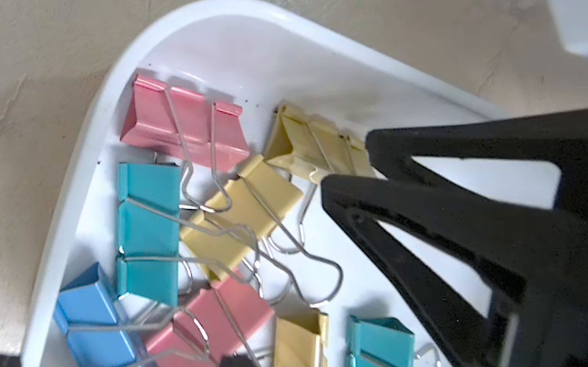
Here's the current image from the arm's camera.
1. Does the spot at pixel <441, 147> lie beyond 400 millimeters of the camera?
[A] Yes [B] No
B
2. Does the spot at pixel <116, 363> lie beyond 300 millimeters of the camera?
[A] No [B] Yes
A
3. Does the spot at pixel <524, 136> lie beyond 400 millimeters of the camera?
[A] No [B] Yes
A
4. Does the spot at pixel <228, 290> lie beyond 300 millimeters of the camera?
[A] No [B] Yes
A
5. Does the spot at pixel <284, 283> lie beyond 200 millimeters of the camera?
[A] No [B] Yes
B
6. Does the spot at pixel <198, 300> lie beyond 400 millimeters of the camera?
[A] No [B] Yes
A
